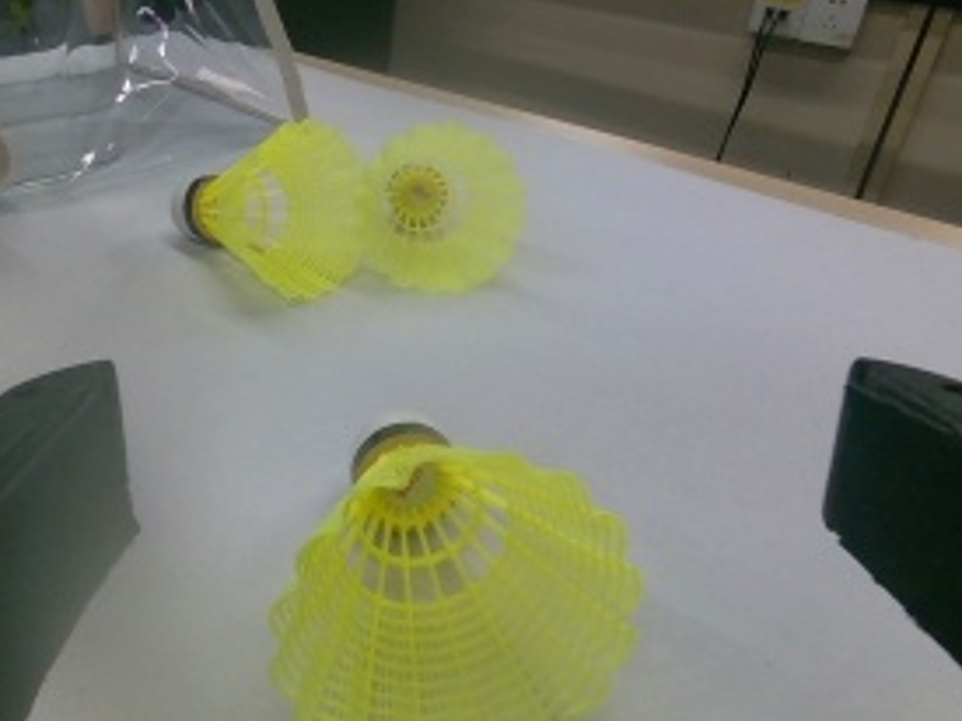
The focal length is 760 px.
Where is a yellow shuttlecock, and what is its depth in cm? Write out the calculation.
Pixel: (271, 208)
Endpoints: (246, 157), (331, 289)
Apparent size = √((331 - 246)² + (289 - 157)²) = 157 px
Real size ≈ 5.9 cm
Distance from the camera = focal length × real size / apparent size = 760 × 5.9 / 157 = 28.6 cm
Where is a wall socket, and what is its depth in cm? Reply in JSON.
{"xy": [823, 15], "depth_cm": 122.0}
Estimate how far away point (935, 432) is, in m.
0.079
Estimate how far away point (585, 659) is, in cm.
14.7
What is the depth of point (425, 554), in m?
0.177
